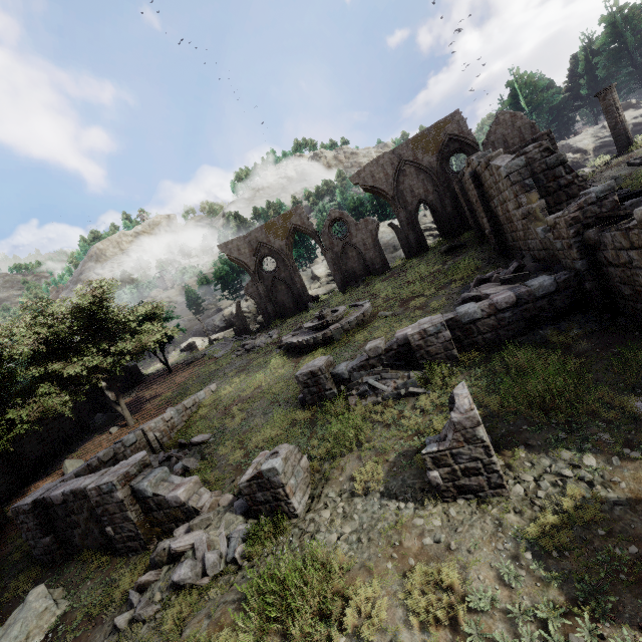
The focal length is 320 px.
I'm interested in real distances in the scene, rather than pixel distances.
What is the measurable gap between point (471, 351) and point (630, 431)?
16.1ft

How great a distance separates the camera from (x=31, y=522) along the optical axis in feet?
37.0

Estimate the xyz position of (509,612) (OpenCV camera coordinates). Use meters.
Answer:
(2.76, 4.28, 4.71)

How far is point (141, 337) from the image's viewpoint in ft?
67.9

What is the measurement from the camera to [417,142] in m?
28.5

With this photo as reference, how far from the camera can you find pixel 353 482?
26.7ft

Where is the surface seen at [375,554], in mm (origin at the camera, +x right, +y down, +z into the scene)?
(1034, 4410, 6070)

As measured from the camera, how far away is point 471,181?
57.8 feet

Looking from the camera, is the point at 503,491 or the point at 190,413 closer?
the point at 503,491

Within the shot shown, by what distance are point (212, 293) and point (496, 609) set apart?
7794 centimetres

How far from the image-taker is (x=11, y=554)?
13352mm

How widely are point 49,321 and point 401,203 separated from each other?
2830cm

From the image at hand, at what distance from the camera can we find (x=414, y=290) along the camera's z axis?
66.7 ft

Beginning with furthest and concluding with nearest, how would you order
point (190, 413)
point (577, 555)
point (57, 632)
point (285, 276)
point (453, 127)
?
point (285, 276), point (453, 127), point (190, 413), point (57, 632), point (577, 555)

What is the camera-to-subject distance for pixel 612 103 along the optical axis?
2345 cm

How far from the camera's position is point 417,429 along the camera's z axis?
880 centimetres

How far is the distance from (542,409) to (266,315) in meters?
28.8

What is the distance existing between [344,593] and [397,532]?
1608 mm

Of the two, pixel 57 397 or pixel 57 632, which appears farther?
pixel 57 397

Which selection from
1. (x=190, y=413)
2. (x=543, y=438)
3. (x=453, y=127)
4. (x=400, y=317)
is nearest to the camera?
(x=543, y=438)

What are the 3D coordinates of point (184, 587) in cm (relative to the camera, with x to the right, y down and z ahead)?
(-301, 586, 707)

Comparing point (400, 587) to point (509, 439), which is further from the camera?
point (509, 439)

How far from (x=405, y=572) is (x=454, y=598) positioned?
0.81m
